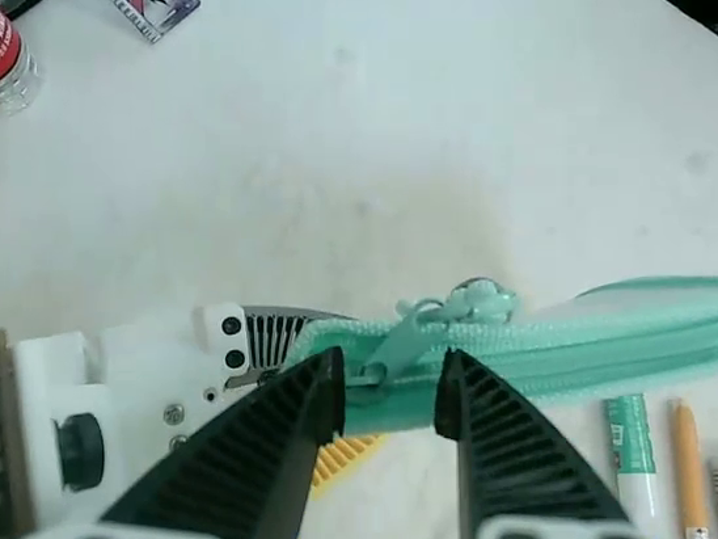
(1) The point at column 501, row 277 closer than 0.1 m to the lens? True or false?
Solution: False.
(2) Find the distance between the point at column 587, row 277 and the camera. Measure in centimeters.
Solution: Around 35.0 cm.
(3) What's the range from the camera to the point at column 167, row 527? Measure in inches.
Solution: It's about 3.2 in away.
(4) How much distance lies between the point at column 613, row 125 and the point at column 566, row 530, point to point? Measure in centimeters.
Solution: Roughly 34.8 cm.
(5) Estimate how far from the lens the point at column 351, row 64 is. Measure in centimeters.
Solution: Its depth is about 39.7 cm.
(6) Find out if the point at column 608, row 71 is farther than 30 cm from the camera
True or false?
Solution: True.
